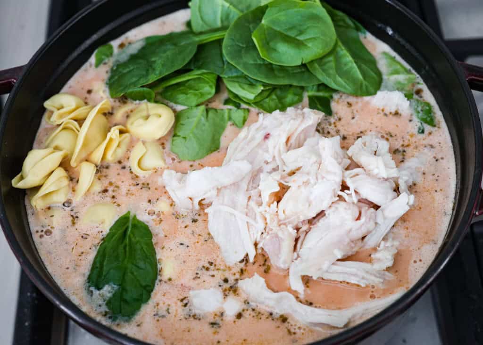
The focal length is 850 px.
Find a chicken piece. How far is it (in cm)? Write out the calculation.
Location: (305, 310)
Opposite edges: (240, 287), (386, 306)
Size in pixels = sqrt((386 - 240)**2 + (306 - 287)**2) = 147 px
True size ~ 7.2 cm
Distance = focal length * true size / size in pixels = 850 * 7.2 / 147 = 41.6 cm
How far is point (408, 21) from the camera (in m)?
0.478
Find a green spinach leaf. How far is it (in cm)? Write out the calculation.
Location: (154, 59)
Opposite edges: (107, 81), (222, 30)
Size in pixels = sqrt((222 - 107)**2 + (81 - 30)**2) = 126 px
True size ~ 7.2 cm
Distance = focal length * true size / size in pixels = 850 * 7.2 / 126 = 48.6 cm
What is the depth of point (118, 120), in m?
0.479
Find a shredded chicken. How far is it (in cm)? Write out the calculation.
Location: (302, 199)
Opposite edges: (163, 176), (403, 214)
Size in pixels = sqrt((403 - 163)**2 + (214 - 176)**2) = 243 px
True size ~ 12.2 cm
Distance = focal length * true size / size in pixels = 850 * 12.2 / 243 = 42.7 cm
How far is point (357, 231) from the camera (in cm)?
42.1
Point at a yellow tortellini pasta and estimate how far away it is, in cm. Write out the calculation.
Location: (91, 133)
Opposite edges: (74, 166), (107, 100)
Size in pixels = sqrt((107 - 74)**2 + (166 - 100)**2) = 74 px
True size ~ 4.0 cm
Distance = focal length * true size / size in pixels = 850 * 4.0 / 74 = 45.9 cm
